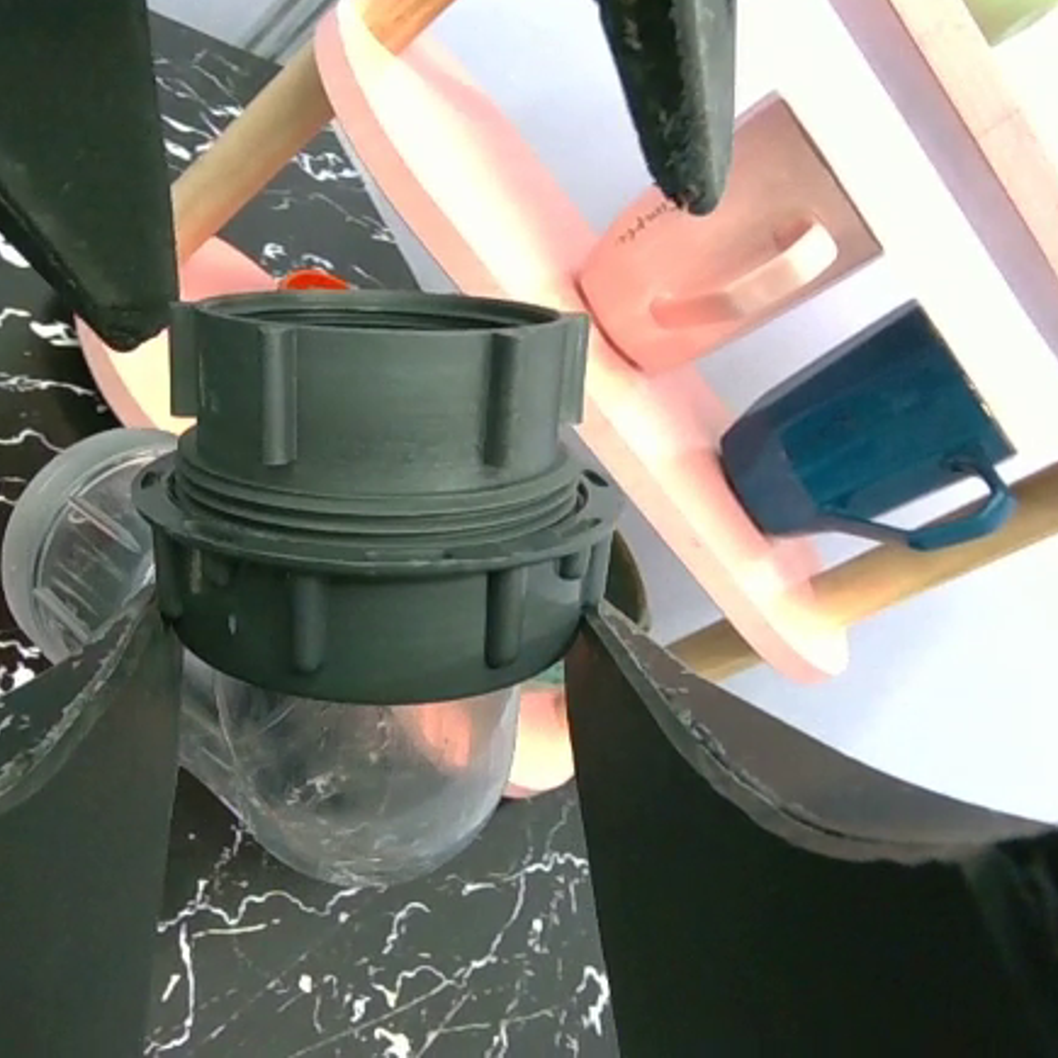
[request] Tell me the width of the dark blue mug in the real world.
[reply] 111 mm
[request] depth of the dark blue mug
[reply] 416 mm
